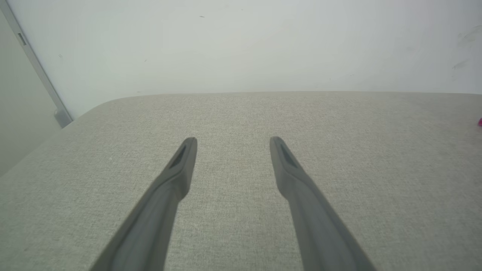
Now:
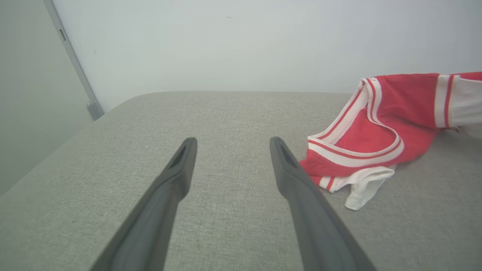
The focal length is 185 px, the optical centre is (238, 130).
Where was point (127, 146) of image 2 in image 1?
[89, 159]
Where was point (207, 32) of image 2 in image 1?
[179, 32]
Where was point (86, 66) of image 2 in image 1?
[50, 71]
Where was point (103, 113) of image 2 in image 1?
[72, 119]
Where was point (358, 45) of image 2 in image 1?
[331, 42]
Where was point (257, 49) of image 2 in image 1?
[232, 49]
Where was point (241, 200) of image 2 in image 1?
[212, 213]
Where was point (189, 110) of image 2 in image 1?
[160, 115]
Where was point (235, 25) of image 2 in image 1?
[207, 25]
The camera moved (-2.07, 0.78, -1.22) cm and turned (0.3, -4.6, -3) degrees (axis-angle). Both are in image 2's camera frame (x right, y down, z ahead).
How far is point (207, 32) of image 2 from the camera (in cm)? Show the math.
Match in image 1: (179, 32)
Lens distortion: small
With the camera's turn undone = (179, 32) rotated by (-0.3, 4.6, 3) degrees = (200, 33)
Disparity in x = 200 - 207 = -7 px, too small to triangulate
Depth ≈ 59.3 cm
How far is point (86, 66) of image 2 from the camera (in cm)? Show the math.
Match in image 1: (50, 71)
Lens distortion: too large to triangulate
Depth ≈ 71.9 cm
